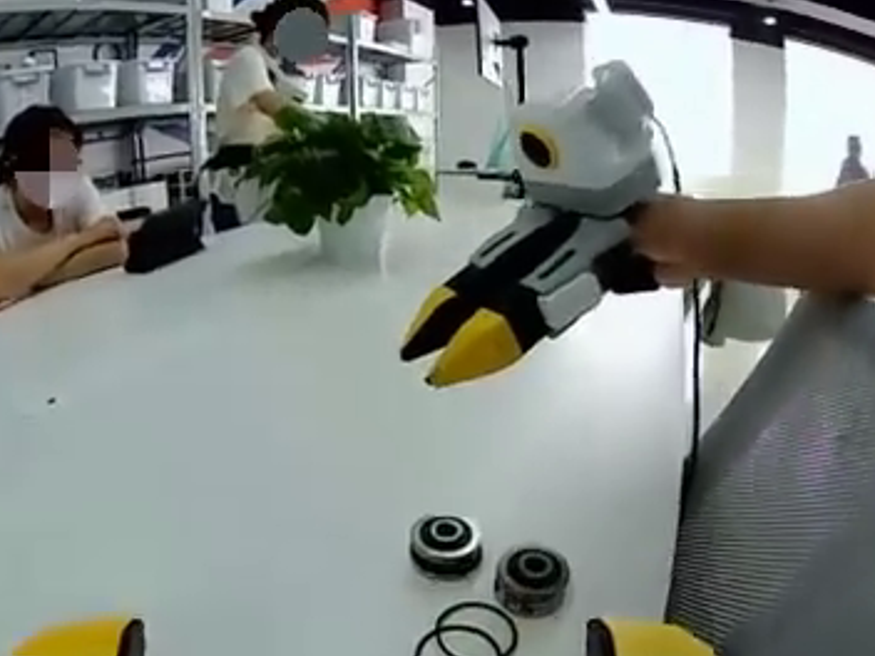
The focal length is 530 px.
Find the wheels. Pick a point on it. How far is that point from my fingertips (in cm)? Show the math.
Where the fingertips would meet: at (399, 632), depth ≈ 11.6 cm
Wheels: at (446, 545), depth ≈ 29.4 cm
Ahead = object depth − fingertip depth = 29.4 − 11.6 = 17.8 cm
Right of the fingertips ≈ 3.2 cm
Down from the fingertips ≈ 3.4 cm
Distance = √(ahead² + right² + down²) = √(17.8² + 3.2² + 3.4²) = 18.4 cm
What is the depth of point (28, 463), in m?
0.394
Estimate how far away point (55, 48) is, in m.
1.944
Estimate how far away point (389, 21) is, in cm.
374.8
